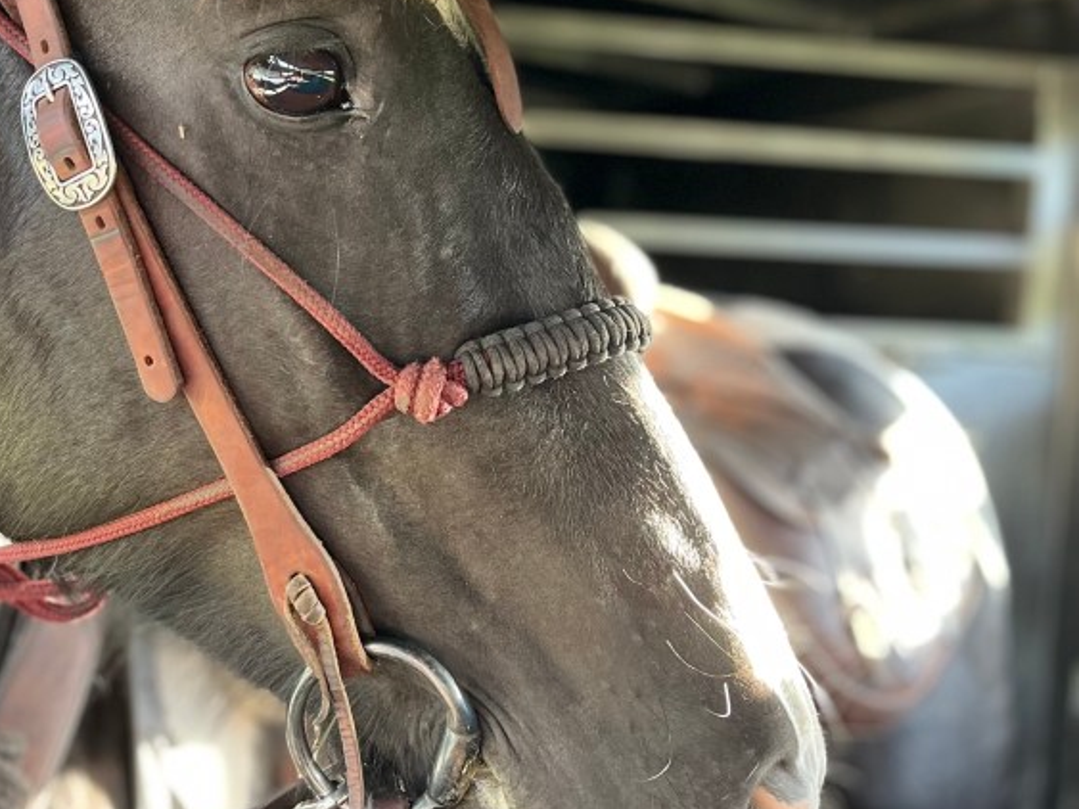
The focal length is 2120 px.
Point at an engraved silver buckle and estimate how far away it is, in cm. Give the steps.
Position in the image: (89, 131)
Endpoints: (52, 62), (85, 208)
Size in pixels = √((85 − 52)² + (208 − 62)²) = 150 px
True size ≈ 6.1 cm
Depth = focal length × true size ÷ size in pixels = 2120 × 6.1 ÷ 150 = 86.2 cm
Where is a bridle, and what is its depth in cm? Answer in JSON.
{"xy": [171, 365], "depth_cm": 85.9}
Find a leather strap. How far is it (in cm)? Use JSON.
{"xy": [54, 46], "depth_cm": 87.1}
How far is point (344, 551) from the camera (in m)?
0.865
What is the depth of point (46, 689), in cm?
114.6
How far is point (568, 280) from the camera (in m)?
0.879
